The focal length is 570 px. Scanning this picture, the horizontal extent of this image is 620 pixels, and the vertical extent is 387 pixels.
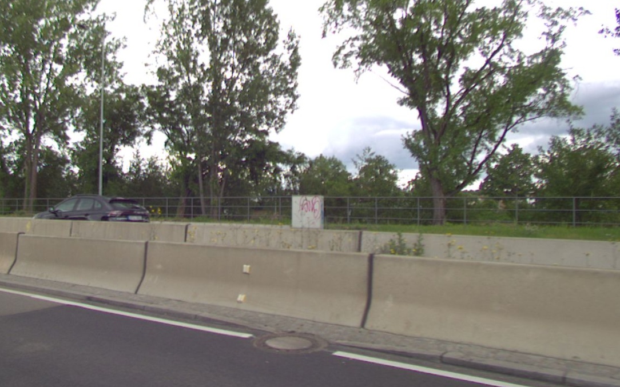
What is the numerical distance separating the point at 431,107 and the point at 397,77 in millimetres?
2593

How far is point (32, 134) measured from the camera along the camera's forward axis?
45.6 meters

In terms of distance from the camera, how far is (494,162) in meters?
31.1

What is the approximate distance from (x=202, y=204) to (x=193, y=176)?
2744 millimetres

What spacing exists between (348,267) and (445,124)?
24.2 metres

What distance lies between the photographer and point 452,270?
5856mm

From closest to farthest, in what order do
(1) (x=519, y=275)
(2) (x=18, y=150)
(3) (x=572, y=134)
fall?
1. (1) (x=519, y=275)
2. (3) (x=572, y=134)
3. (2) (x=18, y=150)

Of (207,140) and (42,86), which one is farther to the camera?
(42,86)

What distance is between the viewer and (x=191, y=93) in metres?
33.7

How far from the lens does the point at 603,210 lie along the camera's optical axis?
29383 millimetres

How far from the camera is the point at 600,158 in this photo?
90.4 ft

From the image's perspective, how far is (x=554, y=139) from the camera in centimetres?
3084

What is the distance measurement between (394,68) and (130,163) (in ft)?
84.0

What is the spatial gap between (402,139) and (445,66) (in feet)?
12.8

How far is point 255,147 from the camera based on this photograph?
34.3m

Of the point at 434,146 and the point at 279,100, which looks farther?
the point at 279,100

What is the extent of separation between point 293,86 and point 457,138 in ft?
40.2

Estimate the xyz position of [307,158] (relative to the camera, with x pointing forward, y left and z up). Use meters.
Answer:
(38.22, 0.27, 2.28)

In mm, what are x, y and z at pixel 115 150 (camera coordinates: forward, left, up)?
(39582, 13979, 3029)

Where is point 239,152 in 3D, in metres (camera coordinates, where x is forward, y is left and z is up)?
(35.11, 4.41, 2.46)

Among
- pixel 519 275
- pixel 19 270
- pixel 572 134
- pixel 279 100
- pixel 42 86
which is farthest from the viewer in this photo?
pixel 42 86

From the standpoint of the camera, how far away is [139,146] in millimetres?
45304

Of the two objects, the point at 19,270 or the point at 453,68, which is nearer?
the point at 19,270
